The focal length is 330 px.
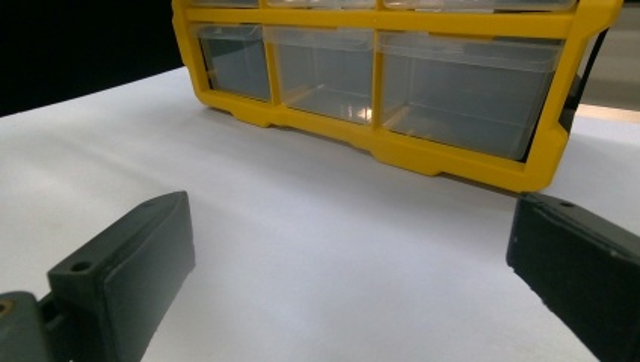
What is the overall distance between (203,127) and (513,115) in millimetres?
306

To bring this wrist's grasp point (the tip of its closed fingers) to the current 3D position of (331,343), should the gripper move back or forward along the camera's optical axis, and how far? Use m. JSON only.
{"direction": "forward", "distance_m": 0.039}

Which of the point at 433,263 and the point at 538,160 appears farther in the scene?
the point at 538,160

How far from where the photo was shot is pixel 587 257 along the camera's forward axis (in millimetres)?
66

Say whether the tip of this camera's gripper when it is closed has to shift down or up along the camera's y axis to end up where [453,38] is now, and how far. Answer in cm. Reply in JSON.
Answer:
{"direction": "up", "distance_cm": 9.9}

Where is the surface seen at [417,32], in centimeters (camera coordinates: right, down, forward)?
(6.8, -10.3, 22.6)

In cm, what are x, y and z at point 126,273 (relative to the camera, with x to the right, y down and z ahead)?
(-3.7, 1.8, 6.3)

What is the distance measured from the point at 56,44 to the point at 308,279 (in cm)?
86.3

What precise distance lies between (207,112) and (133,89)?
19.2 centimetres

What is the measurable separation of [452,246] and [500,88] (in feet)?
0.365

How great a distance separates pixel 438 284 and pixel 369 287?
0.037 meters

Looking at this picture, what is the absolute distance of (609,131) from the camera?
309 mm

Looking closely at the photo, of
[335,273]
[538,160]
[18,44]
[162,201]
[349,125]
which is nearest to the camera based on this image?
[162,201]

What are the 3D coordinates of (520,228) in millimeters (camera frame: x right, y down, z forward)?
(52, 12, 85)

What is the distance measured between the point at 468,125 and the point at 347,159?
0.334ft

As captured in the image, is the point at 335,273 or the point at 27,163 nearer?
the point at 335,273

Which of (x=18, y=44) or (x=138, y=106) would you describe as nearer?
(x=138, y=106)

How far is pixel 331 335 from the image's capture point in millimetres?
155

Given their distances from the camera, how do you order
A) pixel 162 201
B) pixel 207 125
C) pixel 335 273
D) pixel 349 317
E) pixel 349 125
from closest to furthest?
pixel 162 201 < pixel 349 317 < pixel 335 273 < pixel 349 125 < pixel 207 125

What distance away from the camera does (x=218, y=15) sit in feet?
1.109

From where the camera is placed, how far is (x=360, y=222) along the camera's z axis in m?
0.222

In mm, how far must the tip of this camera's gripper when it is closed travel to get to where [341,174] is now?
162

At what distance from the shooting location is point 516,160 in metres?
0.232

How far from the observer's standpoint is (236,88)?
0.389 meters

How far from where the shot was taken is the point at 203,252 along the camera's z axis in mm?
206

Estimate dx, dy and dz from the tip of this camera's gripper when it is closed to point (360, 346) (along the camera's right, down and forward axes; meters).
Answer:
(0.010, 0.069, 0.037)

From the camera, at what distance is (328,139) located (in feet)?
1.081
